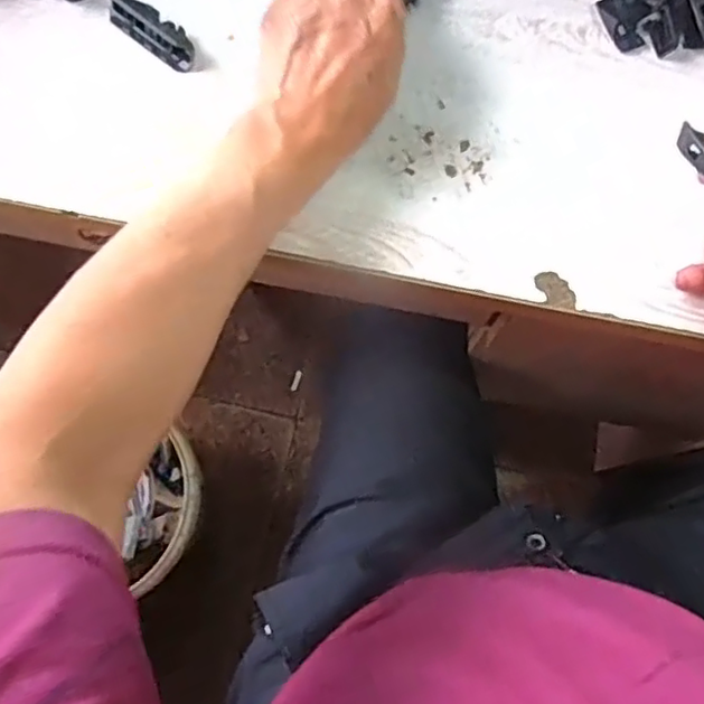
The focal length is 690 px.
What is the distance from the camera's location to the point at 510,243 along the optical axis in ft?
1.373

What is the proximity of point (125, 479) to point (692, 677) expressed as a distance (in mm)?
285

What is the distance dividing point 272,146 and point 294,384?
0.824 meters

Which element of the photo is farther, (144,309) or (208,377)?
(208,377)

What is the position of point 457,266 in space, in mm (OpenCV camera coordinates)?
(63, -51, 414)

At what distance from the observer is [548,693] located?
321 mm

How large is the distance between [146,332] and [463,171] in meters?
0.224

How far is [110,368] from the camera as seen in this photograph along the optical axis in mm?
308

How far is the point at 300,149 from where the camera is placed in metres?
0.370

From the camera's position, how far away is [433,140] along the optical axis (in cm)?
43.5

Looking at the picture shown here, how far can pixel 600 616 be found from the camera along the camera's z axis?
383 millimetres

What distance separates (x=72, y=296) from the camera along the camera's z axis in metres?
0.318

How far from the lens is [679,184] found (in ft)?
1.370

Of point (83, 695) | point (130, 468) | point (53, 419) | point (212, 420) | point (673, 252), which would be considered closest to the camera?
point (83, 695)

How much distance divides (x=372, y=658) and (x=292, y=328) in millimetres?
855

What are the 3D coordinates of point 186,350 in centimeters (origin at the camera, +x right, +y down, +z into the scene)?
(-8.2, -0.1, 34.2)

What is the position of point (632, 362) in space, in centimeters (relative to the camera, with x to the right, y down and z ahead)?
(29.8, 0.9, 75.1)

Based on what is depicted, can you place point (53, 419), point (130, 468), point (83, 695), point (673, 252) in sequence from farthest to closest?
point (673, 252)
point (130, 468)
point (53, 419)
point (83, 695)

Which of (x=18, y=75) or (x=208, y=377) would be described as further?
(x=208, y=377)

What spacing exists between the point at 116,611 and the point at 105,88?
334mm

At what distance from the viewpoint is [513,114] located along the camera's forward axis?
17.40 inches

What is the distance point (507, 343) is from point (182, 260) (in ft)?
1.639

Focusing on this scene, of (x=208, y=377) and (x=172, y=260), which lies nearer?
(x=172, y=260)
